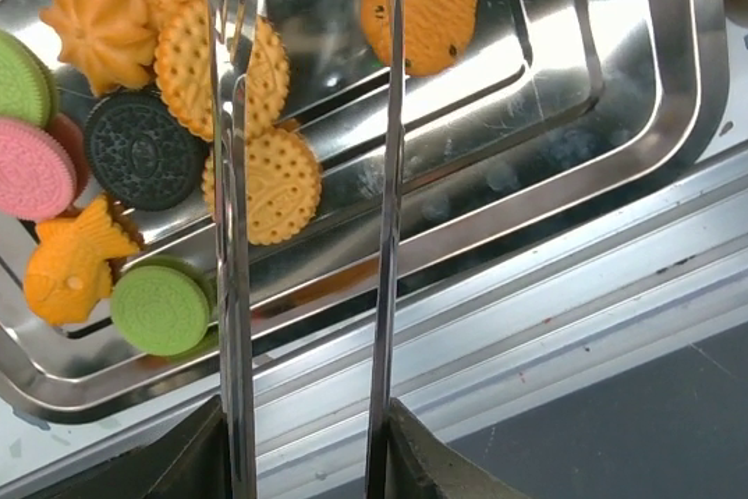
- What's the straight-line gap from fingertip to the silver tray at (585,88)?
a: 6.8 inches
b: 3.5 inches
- a
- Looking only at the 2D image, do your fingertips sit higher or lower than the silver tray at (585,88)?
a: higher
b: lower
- b
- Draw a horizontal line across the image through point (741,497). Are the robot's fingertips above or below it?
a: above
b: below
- a
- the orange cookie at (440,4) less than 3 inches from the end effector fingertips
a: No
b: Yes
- a
